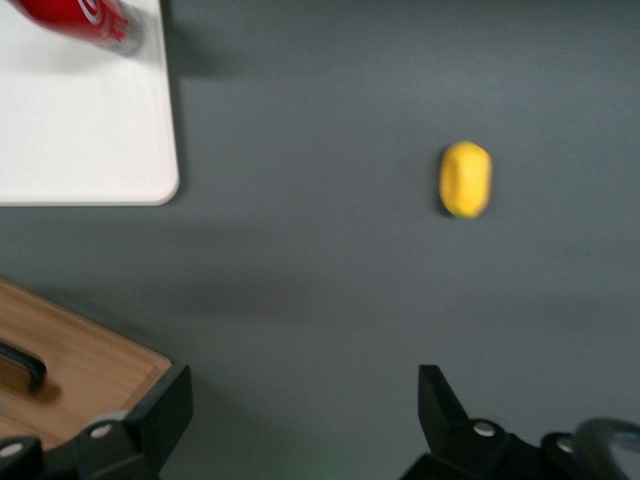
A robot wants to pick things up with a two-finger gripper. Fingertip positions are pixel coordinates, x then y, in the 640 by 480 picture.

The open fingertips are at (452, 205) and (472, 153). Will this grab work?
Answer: No

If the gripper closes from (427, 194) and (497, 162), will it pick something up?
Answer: Yes

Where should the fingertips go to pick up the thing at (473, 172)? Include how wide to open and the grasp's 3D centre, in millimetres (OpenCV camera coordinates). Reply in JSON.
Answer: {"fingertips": [[435, 180], [489, 178]], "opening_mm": 61, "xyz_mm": [155, -68, 433]}

